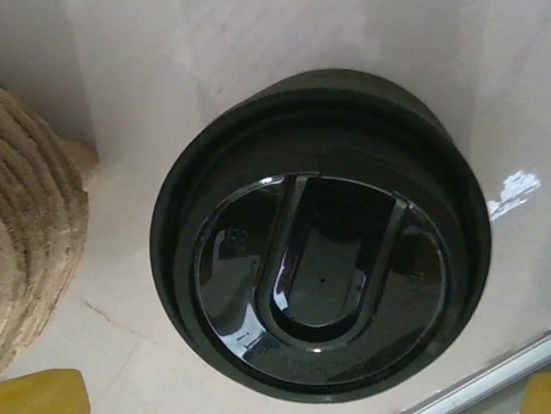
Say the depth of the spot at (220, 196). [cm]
Around 10.7 cm.
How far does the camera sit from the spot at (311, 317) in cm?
Around 11.8 cm.
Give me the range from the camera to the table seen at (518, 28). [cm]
Around 13.4 cm.
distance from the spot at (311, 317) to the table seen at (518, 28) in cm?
Around 10.0 cm.
